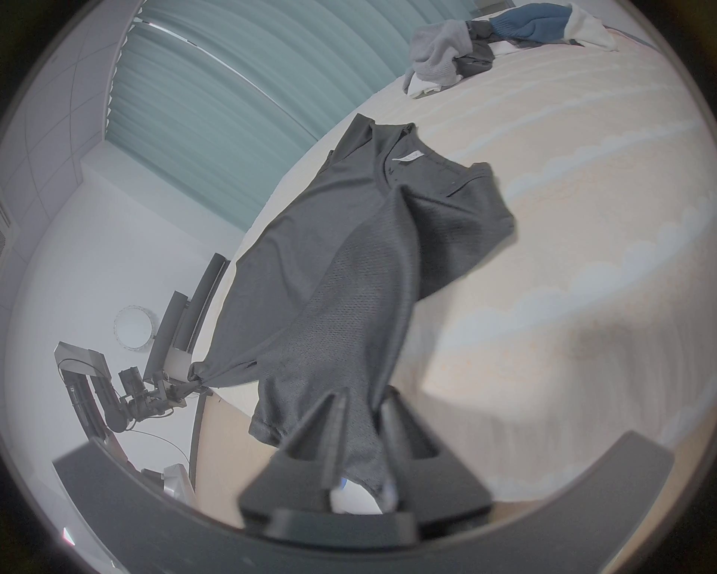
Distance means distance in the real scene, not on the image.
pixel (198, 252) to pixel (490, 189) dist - 265.0 centimeters
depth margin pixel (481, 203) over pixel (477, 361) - 2.7 centimeters
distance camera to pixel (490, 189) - 9.9 centimeters
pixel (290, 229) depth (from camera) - 35.0 centimeters
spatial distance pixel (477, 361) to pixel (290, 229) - 36.2 centimeters
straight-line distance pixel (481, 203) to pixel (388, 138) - 21.5 centimeters
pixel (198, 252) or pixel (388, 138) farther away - pixel (198, 252)
